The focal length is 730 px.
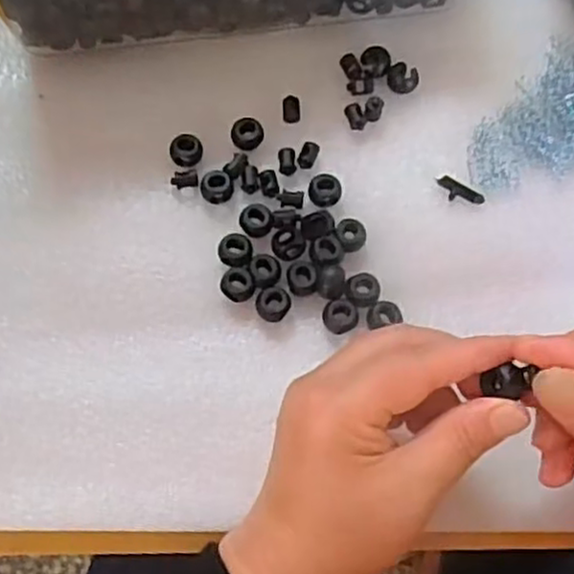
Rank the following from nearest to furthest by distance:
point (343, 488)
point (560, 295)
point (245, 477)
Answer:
point (343, 488) < point (245, 477) < point (560, 295)

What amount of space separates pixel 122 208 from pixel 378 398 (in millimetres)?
185

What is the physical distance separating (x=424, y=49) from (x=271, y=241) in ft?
0.498

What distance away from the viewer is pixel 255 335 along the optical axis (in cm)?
37.2

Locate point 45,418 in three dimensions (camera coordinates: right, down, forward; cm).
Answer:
(-11.8, 6.4, 34.6)

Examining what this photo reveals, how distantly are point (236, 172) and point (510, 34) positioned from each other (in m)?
0.187

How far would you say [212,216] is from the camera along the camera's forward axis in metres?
0.393

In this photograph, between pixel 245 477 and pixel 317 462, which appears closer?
pixel 317 462

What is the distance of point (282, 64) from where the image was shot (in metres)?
0.423

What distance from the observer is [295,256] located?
1.247ft

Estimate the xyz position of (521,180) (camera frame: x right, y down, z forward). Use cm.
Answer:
(12.8, -5.8, 40.7)

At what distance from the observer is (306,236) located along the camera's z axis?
384 millimetres

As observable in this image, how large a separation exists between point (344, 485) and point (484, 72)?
0.873 feet

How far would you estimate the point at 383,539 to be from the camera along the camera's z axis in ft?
0.928

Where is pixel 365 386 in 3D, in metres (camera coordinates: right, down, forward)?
(0.031, 0.039, 0.286)

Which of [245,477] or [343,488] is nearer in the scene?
[343,488]

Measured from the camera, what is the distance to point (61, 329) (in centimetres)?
36.3

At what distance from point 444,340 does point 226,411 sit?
0.374ft

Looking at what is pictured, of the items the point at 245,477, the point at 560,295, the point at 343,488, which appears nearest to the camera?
the point at 343,488

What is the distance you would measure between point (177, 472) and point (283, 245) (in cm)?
12.7

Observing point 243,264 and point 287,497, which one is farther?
point 243,264

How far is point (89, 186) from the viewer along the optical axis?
0.392 metres

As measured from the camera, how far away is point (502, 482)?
1.180 feet
